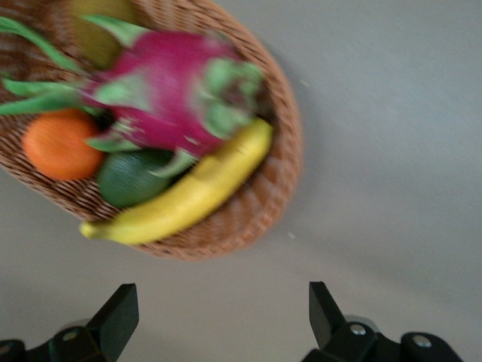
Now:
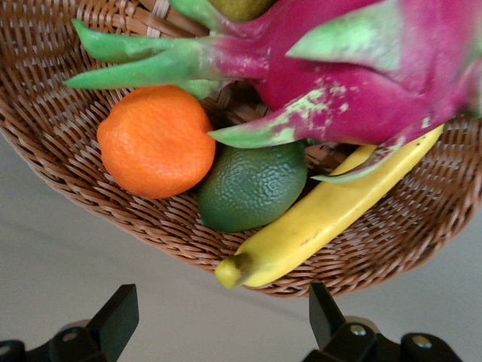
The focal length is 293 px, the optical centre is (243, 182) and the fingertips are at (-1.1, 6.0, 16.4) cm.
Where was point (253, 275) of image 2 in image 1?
[113, 234]
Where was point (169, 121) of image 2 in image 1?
[62, 133]
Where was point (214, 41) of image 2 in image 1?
[81, 85]
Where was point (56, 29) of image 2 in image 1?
[8, 69]
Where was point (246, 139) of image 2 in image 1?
[103, 146]
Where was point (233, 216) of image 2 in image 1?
[115, 196]
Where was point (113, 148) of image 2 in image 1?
[27, 149]
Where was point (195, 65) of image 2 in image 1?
[68, 101]
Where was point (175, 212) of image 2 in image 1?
[91, 192]
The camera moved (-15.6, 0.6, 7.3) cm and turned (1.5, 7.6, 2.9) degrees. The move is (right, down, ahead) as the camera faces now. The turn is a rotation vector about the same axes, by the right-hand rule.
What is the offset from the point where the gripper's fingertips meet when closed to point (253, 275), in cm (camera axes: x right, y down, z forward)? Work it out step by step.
Same point in image 1: (113, 234)
Lens distortion: small
With the camera's turn undone = (113, 234) rotated by (-1.5, -7.6, -2.9) degrees = (66, 254)
Parallax in x = 66 − 253 = -187 px
Pixels from centre = 66 − 243 = -177 px
Depth = (focal length × move right − pixels from centre × move ahead) ÷ parallax = (293 × (-15.6) − (-177) × 7.3) ÷ (-187) = (-4570.8 − (-1292.1)) ÷ (-187) = -3278.7 ÷ (-187) = 17.5 cm
Right of the camera = (x − centre x) × depth ÷ focal length = (253 − 243) × 17.5 ÷ 293 = 0.6 cm
Down from the camera = (y − centre y) × depth ÷ focal length = (275 − 182) × 17.5 ÷ 293 = 5.6 cm
Offset = (right, down, depth) − fingertips = (0.6, 5.6, 17.5) − (-1.1, 6.0, 16.4) = (1.7, -0.4, 1.1) cm
Would closing now pinch that exact spot? maybe
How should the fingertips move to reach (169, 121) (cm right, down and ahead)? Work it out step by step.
Same point in image 1: (62, 133)
Lens distortion: small
With the camera's turn undone = (62, 133) rotated by (-1.5, -7.6, -2.9) degrees = (2, 148)
Parallax in x = 2 − 169 = -167 px
Pixels from centre = 2 − 243 = -241 px
Depth = (focal length × move right − pixels from centre × move ahead) ÷ parallax = (293 × (-15.6) − (-241) × 7.3) ÷ (-167) = (-4570.8 − (-1759.3)) ÷ (-167) = -2811.5 ÷ (-167) = 16.8 cm
Right of the camera = (x − centre x) × depth ÷ focal length = (169 − 243) × 16.8 ÷ 293 = -4.2 cm
Down from the camera = (y − centre y) × depth ÷ focal length = (121 − 182) × 16.8 ÷ 293 = -3.5 cm
Offset = (right, down, depth) − fingertips = (-4.2, -3.5, 16.8) − (-1.1, 6.0, 16.4) = (-3.1, -9.5, 0.4) cm
Would closing now pinch that exact spot? no
